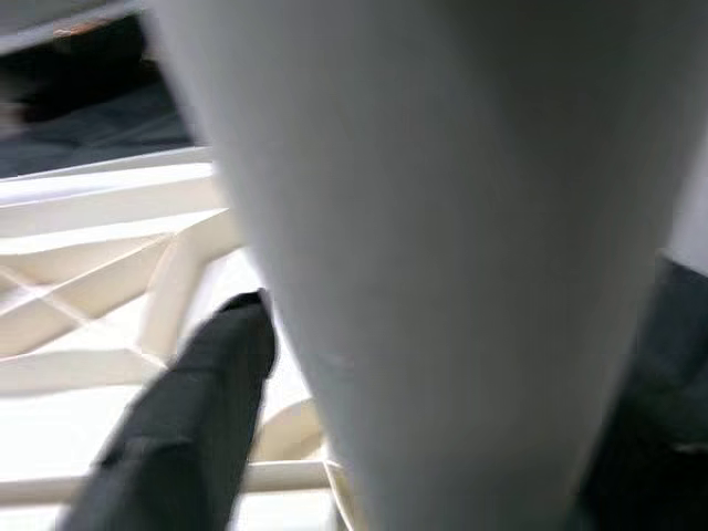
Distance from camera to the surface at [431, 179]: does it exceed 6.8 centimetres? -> no
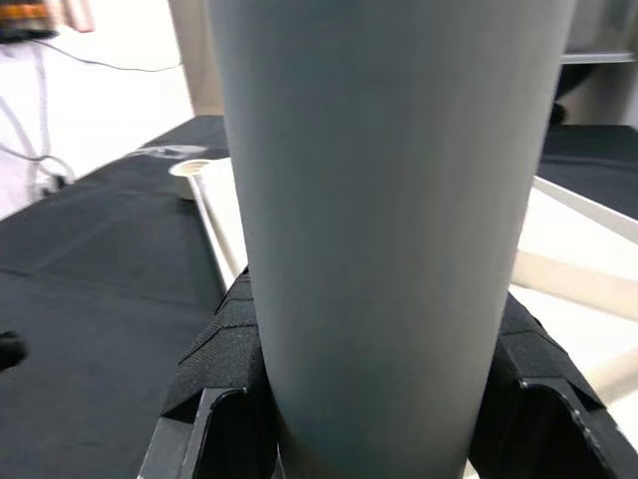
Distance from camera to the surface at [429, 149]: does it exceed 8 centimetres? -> no
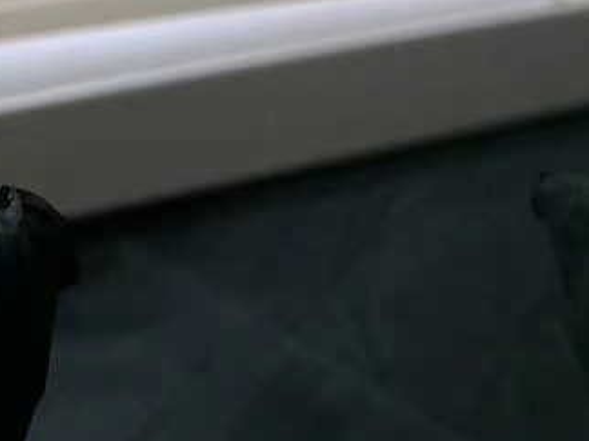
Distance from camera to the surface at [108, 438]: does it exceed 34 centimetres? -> no
